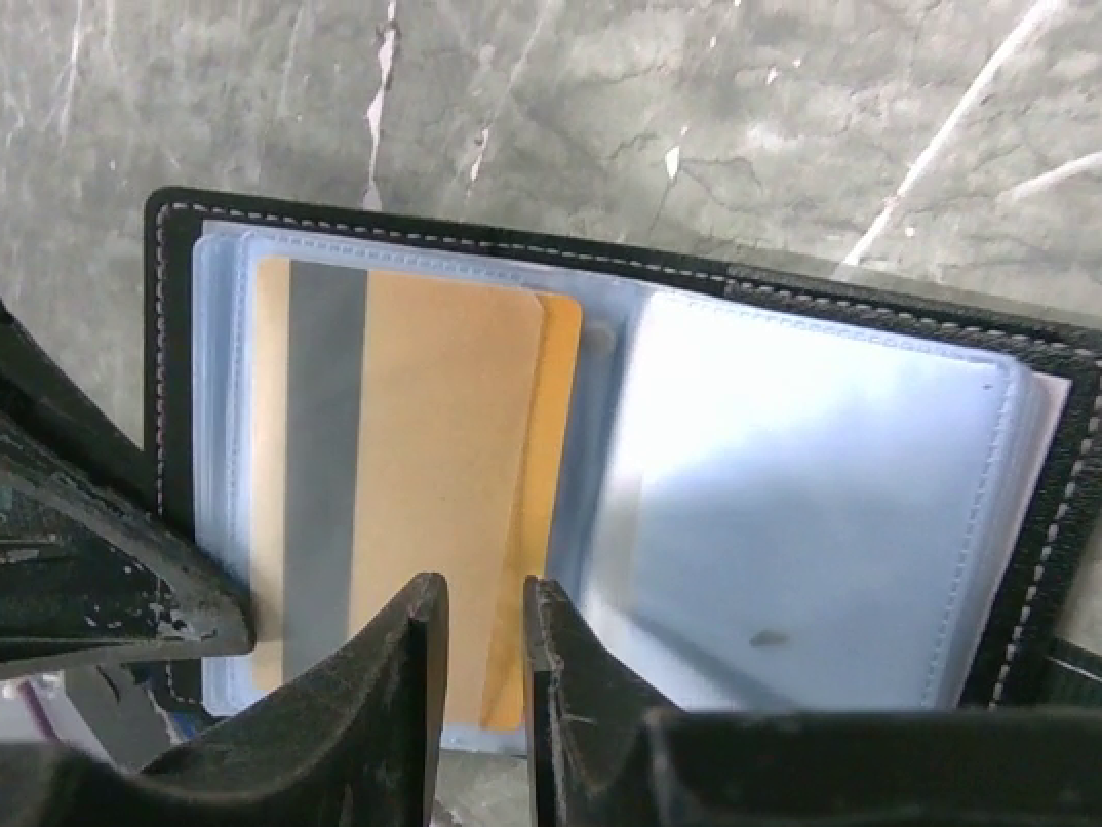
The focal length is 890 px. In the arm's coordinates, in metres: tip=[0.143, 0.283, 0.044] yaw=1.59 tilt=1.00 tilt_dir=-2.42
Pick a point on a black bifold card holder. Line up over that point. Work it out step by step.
Black bifold card holder: pixel (789, 456)
Spot straight below the gripper: (567, 576)
Offset right in the image ≈ 0.039 m
Offset up in the image ≈ 0.025 m
Image right, in the arm's axes = (cos(yaw), sin(yaw)) = (cos(1.59), sin(1.59)) = (-0.019, 1.000)
Image up, in the arm's axes = (-sin(yaw), cos(yaw)) = (-1.000, -0.019)
Move = offset right × image right + offset up × image up = 0.039 × (-0.019, 1.000) + 0.025 × (-1.000, -0.019) = (-0.026, 0.039) m
Goal = tip + move = (0.143, 0.283) + (-0.026, 0.039) = (0.117, 0.322) m
Length of the move = √((-0.026)² + 0.039²) = 0.047 m
Already lined up (within 0.02 m)? 0.047 ≥ 0.02, so no
